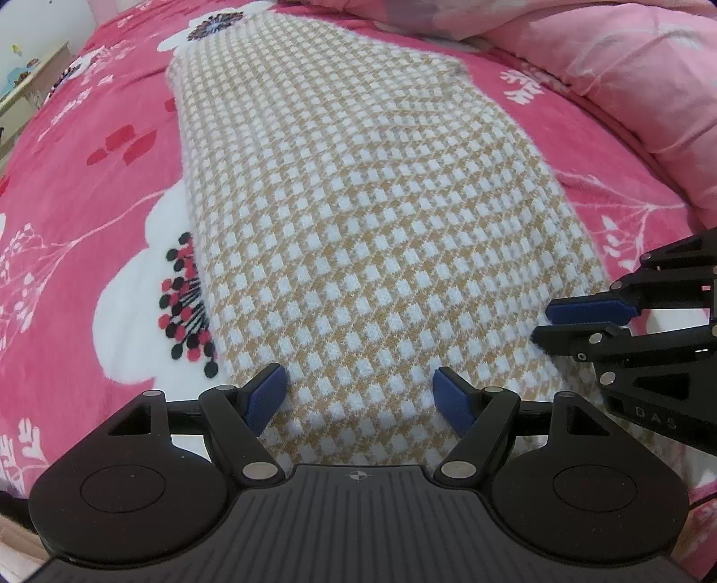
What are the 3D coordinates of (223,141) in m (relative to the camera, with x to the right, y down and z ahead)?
(-0.095, -0.104, 0.199)

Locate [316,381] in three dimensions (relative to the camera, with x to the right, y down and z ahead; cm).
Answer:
(-2.0, 3.8, 14.2)

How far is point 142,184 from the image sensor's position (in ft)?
0.814

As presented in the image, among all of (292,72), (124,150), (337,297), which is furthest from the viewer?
(124,150)

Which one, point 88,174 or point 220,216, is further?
point 88,174

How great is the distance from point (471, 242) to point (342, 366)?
9.0 cm

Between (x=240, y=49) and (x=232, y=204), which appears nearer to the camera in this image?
(x=232, y=204)

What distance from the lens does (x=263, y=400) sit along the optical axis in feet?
0.373

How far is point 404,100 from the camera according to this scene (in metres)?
0.199

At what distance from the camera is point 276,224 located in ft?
0.550

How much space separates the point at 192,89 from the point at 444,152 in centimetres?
22.5

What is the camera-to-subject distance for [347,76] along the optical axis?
209 millimetres

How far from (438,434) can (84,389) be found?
0.235 m

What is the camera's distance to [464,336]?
15.2cm

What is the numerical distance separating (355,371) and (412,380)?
2.5cm

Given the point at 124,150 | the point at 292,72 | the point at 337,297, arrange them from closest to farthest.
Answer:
1. the point at 337,297
2. the point at 292,72
3. the point at 124,150

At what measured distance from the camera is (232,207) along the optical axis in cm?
17.6

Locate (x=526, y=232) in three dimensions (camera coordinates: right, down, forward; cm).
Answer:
(9.2, -3.5, 17.1)

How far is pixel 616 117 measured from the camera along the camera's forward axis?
0.236 meters

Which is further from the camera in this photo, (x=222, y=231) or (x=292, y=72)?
(x=292, y=72)

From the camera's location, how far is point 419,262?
16.1cm

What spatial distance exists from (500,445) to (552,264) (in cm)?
13.4

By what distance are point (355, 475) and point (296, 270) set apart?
0.113m
